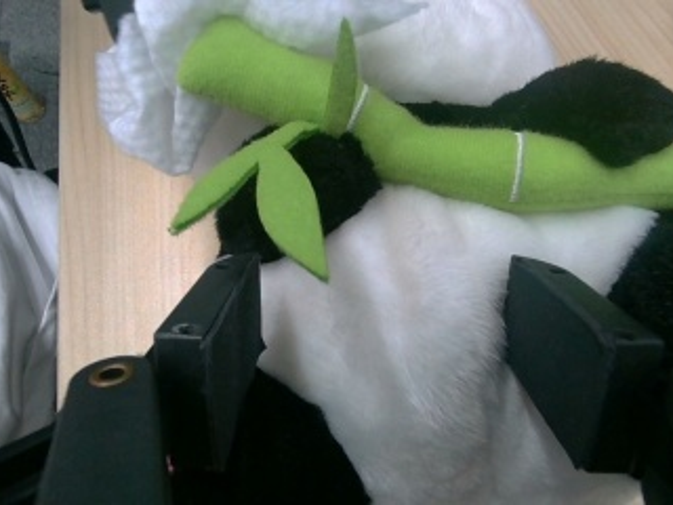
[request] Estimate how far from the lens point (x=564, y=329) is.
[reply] 7.1 centimeters.
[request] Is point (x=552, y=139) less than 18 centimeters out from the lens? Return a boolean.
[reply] True
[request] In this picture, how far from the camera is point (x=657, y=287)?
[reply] 8.0 centimeters.
